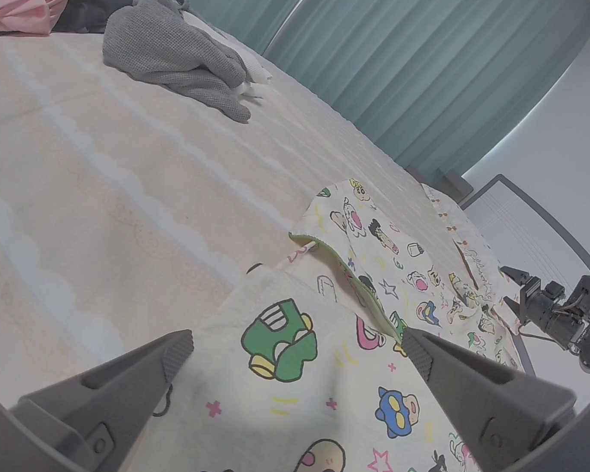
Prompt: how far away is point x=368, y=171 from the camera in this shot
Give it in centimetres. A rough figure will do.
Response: 55 cm

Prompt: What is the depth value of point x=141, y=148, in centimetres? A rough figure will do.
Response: 15 cm

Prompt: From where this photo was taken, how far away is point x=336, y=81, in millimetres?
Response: 1190 mm

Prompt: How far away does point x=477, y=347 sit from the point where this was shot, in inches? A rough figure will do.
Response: 11 in

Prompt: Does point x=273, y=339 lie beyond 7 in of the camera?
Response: no

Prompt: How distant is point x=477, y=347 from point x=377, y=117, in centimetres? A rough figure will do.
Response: 141 cm

